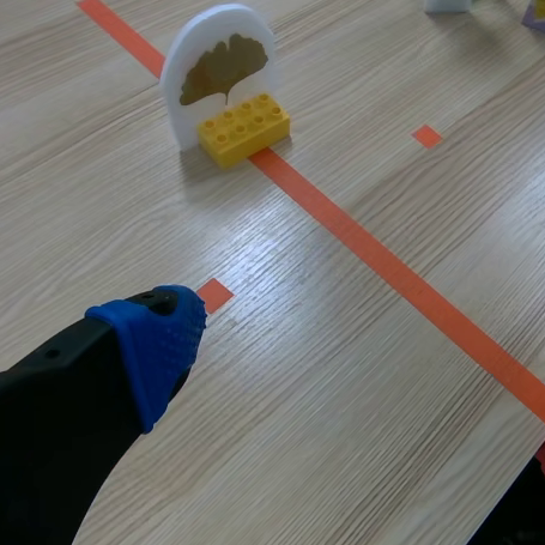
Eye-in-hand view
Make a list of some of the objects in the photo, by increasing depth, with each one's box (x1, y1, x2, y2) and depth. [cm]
1. white block: [159, 5, 277, 150]; 27.9 cm
2. yellow toy brick: [198, 93, 290, 168]; 34.1 cm

